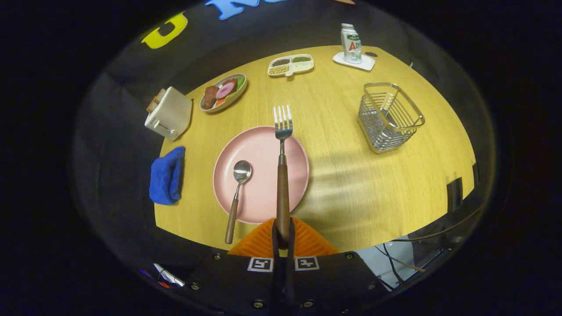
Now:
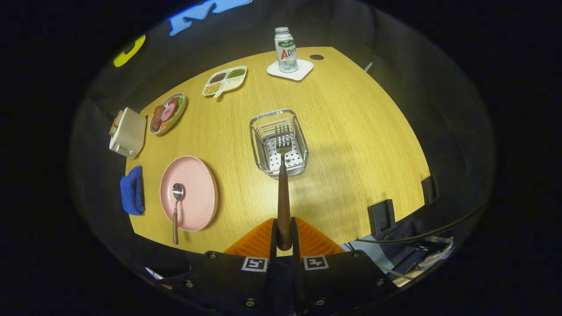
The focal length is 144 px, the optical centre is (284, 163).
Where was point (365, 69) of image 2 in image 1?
[411, 68]
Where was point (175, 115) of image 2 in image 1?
[236, 91]
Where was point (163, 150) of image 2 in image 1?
[219, 127]
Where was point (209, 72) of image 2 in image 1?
[268, 58]
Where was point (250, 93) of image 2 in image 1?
[324, 76]
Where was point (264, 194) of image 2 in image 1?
[366, 171]
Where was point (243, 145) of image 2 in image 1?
[334, 119]
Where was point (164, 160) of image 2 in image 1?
[221, 137]
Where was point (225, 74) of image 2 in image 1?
[288, 60]
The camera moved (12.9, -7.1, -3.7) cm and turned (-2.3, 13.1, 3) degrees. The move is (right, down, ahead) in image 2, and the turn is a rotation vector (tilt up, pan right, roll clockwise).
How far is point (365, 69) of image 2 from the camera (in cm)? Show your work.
In image 1: (411, 68)
Lens distortion: too large to triangulate
Depth by eye ≈ 45.0 cm
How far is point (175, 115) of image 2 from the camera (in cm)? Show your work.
In image 1: (236, 91)
Lens distortion: too large to triangulate
Depth by eye ≈ 35.5 cm
